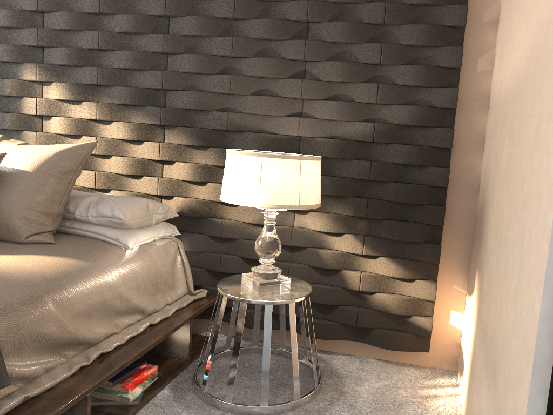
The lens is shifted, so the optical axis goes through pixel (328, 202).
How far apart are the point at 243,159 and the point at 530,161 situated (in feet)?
3.74

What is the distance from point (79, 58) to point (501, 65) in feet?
7.52

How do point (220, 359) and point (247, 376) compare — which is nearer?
point (247, 376)

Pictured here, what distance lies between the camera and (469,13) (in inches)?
94.4

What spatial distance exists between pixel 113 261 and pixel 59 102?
126 cm

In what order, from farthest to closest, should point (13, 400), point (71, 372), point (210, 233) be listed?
1. point (210, 233)
2. point (71, 372)
3. point (13, 400)

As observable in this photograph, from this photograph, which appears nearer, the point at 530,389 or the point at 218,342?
the point at 530,389

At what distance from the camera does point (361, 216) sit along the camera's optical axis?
2511mm

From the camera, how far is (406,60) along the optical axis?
7.91 ft

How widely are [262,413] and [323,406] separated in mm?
284

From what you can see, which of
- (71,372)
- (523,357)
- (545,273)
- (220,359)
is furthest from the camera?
(220,359)

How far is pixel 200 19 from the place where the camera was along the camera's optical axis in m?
2.56

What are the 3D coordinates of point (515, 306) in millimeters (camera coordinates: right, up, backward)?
(513, -284, -1306)

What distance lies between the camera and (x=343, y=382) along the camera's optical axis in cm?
236

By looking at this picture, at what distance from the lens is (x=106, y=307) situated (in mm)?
1962

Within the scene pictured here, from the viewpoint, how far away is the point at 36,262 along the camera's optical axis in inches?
73.5

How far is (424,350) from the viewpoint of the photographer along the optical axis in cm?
256

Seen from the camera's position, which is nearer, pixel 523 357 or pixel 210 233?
pixel 523 357

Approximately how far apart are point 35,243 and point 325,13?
5.78ft

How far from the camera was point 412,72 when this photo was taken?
2.39 m

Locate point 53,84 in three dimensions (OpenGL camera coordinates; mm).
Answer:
(-1614, 697, -2789)

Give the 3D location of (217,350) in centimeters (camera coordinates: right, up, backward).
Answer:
(-61, -81, -259)

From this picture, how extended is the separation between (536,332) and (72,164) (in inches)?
82.8
